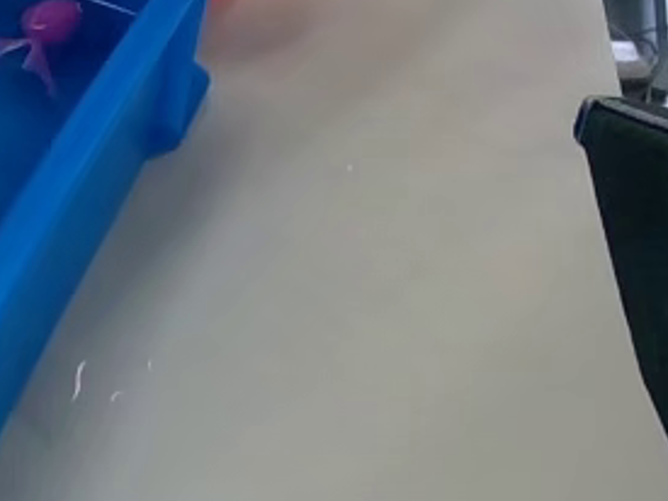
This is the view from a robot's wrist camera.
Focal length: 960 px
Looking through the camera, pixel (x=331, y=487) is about 9 inches away.
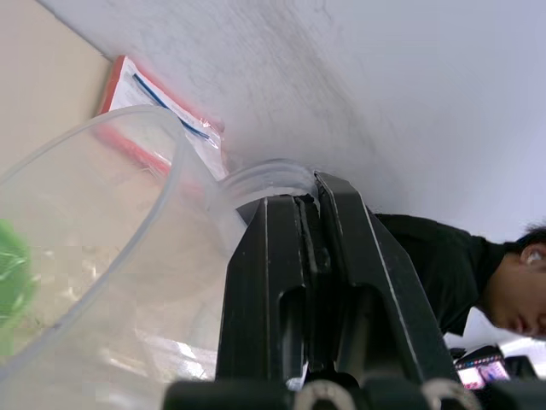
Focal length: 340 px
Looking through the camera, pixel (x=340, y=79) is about 25 inches away.
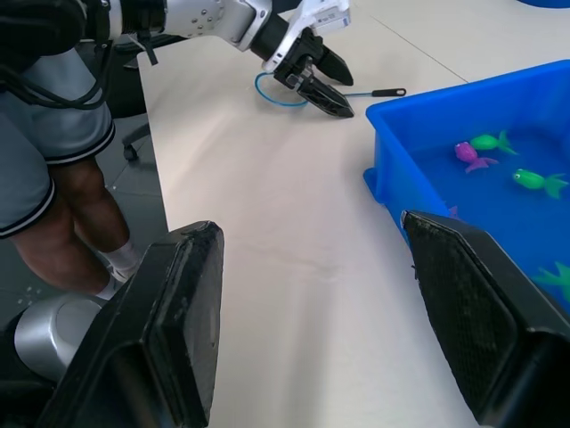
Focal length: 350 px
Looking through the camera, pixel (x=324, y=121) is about 18 inches away.
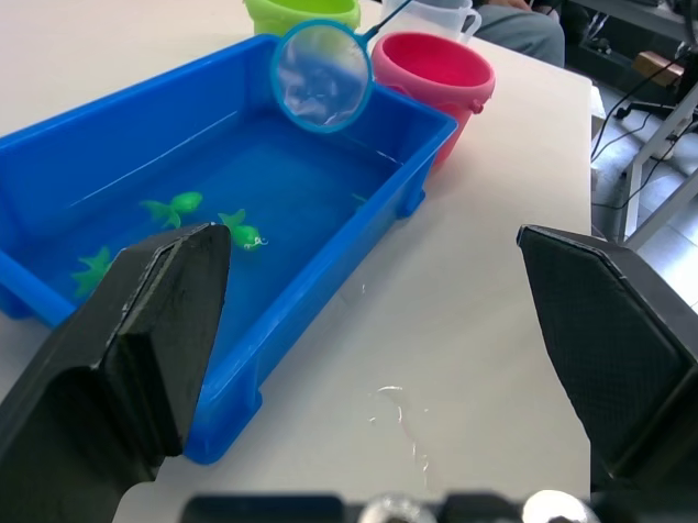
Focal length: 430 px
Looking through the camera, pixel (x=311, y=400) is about 9 inches away.
